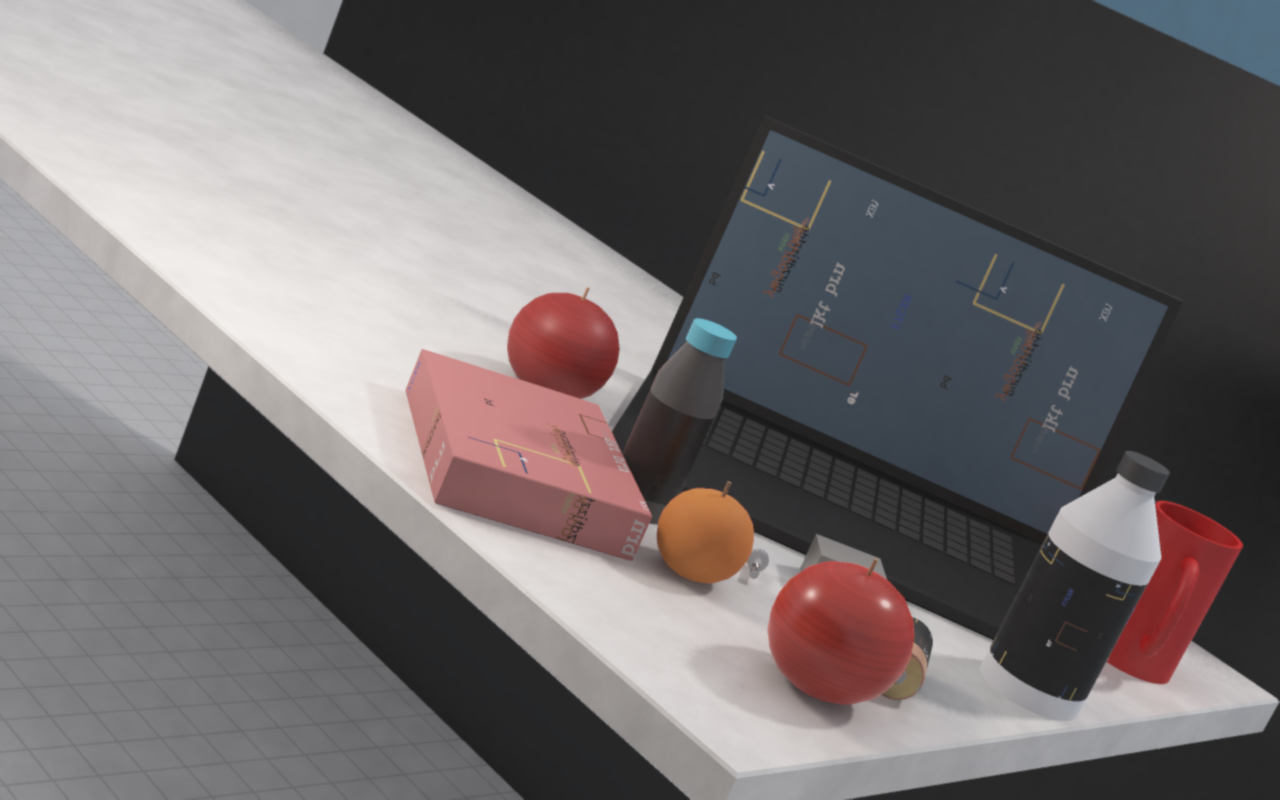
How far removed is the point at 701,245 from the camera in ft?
7.084

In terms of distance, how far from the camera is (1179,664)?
1.510 metres

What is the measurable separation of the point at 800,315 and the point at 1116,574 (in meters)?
0.423

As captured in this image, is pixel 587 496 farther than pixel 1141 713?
No

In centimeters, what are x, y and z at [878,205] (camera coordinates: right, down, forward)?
(18.7, -15.3, 160.5)

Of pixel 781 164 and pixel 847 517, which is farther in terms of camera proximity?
pixel 781 164

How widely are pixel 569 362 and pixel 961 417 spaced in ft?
1.134

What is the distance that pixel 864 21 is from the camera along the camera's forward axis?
203.3 cm

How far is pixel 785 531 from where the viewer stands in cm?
139.5

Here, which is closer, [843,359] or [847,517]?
[847,517]

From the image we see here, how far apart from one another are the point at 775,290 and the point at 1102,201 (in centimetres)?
39.9

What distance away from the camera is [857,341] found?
63.50 inches

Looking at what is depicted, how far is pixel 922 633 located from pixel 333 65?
49.27 inches

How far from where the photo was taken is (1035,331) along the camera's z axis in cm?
160.3

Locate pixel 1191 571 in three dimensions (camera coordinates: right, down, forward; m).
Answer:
(0.375, 0.117, 1.393)

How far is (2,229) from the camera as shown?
10.888 feet

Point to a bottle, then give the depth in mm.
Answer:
(678, 415), 1309 mm

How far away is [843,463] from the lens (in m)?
1.592
